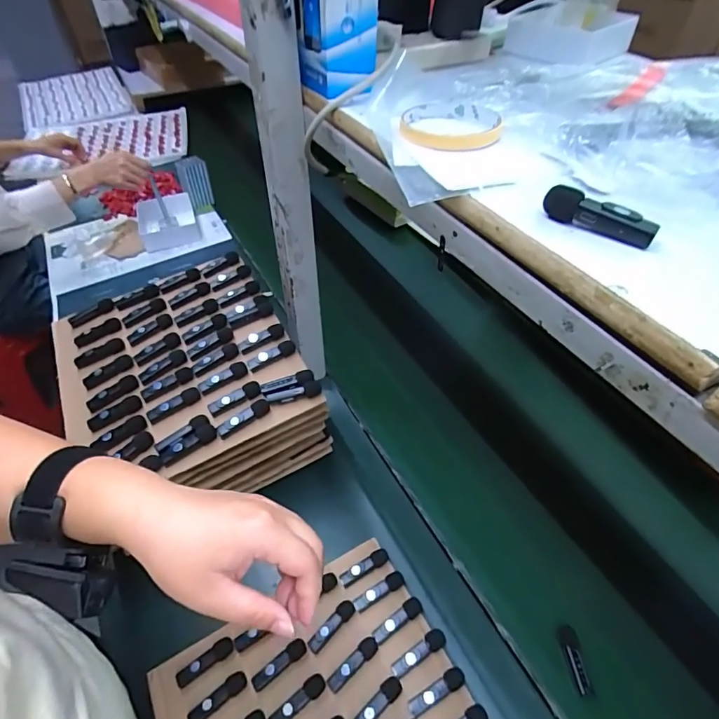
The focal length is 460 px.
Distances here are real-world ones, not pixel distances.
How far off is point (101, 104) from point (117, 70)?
0.251m

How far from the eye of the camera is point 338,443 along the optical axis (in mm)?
680

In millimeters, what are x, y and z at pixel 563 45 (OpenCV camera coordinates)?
(226, -346, 505)

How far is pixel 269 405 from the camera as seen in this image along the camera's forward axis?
1.814 feet

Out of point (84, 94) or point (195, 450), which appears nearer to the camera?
point (195, 450)

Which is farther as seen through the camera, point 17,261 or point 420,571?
point 17,261

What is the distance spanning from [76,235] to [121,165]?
0.905ft

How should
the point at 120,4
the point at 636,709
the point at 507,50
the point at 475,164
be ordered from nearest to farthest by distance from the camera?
the point at 475,164 < the point at 636,709 < the point at 507,50 < the point at 120,4

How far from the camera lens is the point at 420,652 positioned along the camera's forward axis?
505 millimetres

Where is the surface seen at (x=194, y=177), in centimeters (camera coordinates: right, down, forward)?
(-40.6, -44.8, 112.7)

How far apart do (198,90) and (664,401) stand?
1.880m

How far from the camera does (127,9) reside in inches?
68.42

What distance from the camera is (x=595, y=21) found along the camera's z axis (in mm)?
529

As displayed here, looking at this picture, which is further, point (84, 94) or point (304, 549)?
point (84, 94)

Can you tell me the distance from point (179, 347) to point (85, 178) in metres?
0.577

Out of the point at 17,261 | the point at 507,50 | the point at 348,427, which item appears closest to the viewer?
the point at 507,50

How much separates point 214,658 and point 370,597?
0.184 metres

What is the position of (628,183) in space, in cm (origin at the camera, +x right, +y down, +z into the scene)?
(17.7, -11.6, 30.1)

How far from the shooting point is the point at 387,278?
1.091m

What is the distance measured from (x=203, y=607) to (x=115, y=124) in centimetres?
169.5

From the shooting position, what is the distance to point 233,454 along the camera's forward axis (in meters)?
0.544

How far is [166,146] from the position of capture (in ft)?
4.601

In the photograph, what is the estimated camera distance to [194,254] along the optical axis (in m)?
1.058
